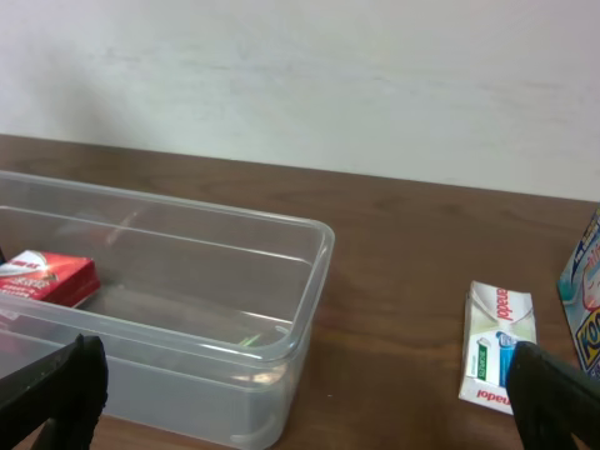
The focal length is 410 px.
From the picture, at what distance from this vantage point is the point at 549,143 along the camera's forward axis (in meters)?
0.54

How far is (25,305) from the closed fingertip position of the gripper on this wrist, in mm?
201

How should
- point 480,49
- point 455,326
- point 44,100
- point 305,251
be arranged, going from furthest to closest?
point 44,100
point 480,49
point 455,326
point 305,251

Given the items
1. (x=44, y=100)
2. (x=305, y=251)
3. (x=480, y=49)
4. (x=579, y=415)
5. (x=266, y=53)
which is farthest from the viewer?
(x=44, y=100)

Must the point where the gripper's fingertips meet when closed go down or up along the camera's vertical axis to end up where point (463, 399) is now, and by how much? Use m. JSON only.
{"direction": "down", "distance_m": 0.089}

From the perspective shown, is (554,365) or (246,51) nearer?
(554,365)

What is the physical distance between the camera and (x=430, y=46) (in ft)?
1.68

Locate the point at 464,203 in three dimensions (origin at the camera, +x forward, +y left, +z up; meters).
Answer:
(0.551, -0.226, 0.030)

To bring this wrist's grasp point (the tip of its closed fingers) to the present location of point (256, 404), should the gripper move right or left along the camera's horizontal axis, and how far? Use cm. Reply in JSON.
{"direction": "left", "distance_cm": 2.4}

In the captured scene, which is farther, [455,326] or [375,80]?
[375,80]

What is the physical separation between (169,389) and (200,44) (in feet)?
1.61

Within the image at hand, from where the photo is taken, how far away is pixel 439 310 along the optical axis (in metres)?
0.36

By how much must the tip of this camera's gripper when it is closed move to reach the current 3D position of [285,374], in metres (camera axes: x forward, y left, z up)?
(0.106, 0.008, -0.040)

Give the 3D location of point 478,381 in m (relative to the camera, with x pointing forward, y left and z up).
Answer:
(0.266, -0.118, -0.104)

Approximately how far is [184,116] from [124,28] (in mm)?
145

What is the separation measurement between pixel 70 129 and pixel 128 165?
0.16m

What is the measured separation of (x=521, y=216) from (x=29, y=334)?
539 millimetres

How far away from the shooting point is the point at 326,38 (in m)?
0.53

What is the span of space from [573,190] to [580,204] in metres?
0.02

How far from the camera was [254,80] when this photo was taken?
1.904ft

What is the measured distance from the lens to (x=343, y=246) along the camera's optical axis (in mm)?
447

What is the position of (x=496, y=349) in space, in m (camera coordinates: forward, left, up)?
(0.284, -0.140, -0.088)

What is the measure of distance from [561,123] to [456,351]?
38.4 cm

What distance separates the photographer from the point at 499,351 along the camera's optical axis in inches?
11.10

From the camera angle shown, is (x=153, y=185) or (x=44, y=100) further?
(x=44, y=100)

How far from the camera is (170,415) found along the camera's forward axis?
245 millimetres

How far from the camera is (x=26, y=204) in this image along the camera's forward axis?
0.35m
